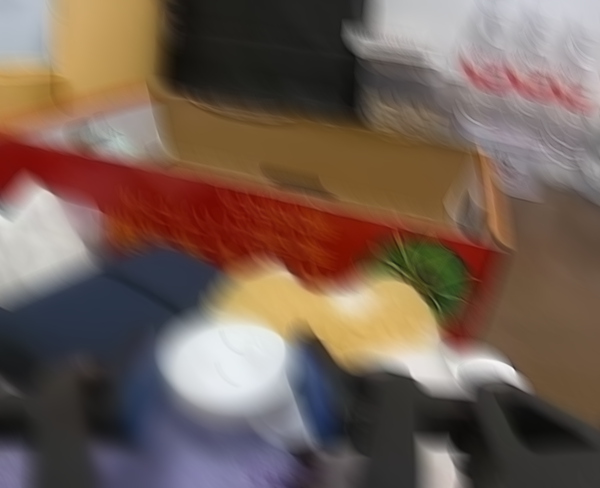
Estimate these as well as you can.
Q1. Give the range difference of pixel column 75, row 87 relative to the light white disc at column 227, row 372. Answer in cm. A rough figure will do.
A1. 45 centimeters more distance.

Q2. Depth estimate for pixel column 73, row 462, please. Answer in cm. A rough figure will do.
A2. Roughly 6 centimeters from the viewpoint.

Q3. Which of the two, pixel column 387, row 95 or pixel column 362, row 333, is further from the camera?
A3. My answer is pixel column 387, row 95.

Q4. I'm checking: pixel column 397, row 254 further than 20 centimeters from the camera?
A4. Yes

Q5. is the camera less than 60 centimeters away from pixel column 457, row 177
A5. Yes

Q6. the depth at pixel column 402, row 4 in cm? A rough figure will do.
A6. It's 70 centimeters away.

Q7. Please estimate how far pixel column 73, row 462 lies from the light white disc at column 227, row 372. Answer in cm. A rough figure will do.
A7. It comes to 7 centimeters.

